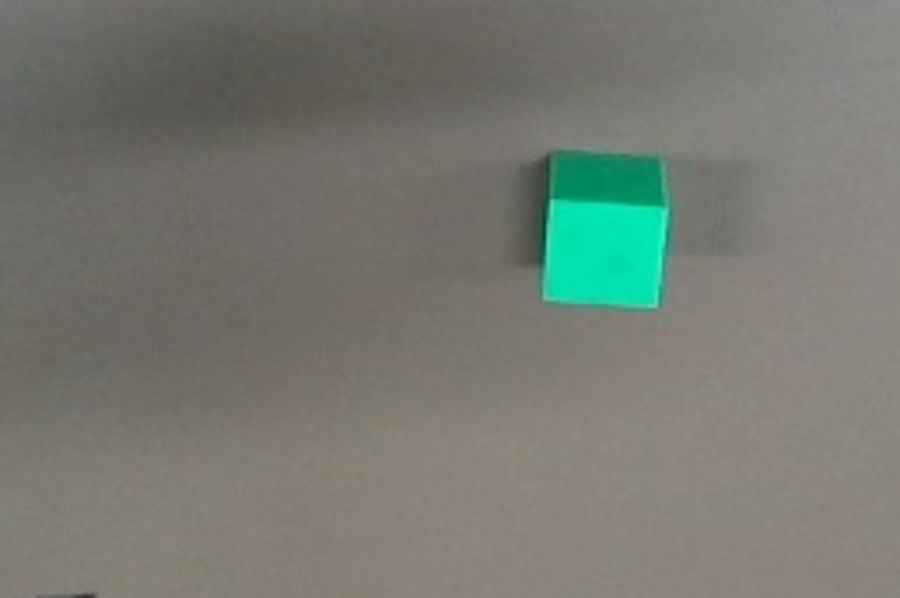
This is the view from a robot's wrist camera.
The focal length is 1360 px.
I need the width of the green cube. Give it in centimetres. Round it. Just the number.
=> 4
